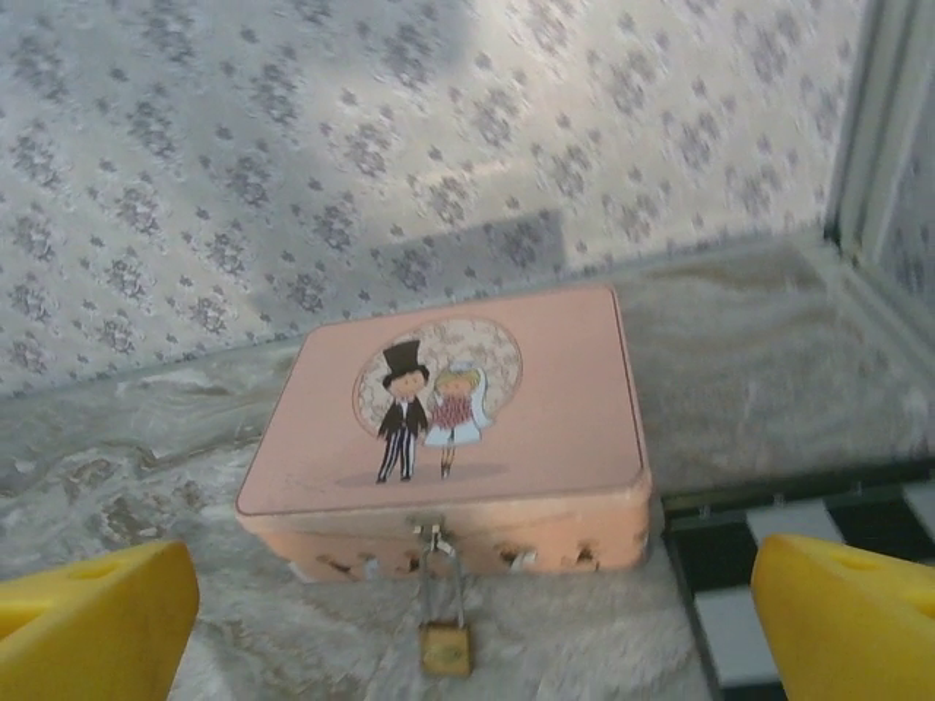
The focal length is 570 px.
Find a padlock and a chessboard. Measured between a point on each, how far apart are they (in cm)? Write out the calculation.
Padlock: pixel (443, 638), depth ≈ 31.9 cm
Chessboard: pixel (878, 510), depth ≈ 29.2 cm
Difference in the image plane ≈ 24.0 cm
Depth difference = 31.9 - 29.2 = 2.7 cm
Distance = sqrt(difference in the image plane^2 + depth difference^2) = sqrt(24.0^2 + 2.7^2) = 24.2 cm
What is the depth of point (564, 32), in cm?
45.0
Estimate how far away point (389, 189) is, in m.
0.532
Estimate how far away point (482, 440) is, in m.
0.334
